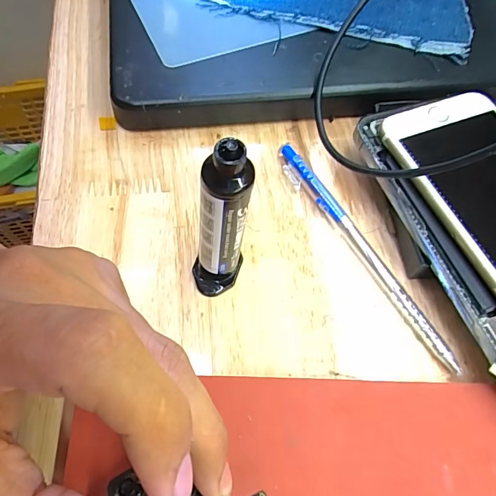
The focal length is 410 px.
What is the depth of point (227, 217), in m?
0.154
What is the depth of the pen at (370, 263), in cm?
20.6
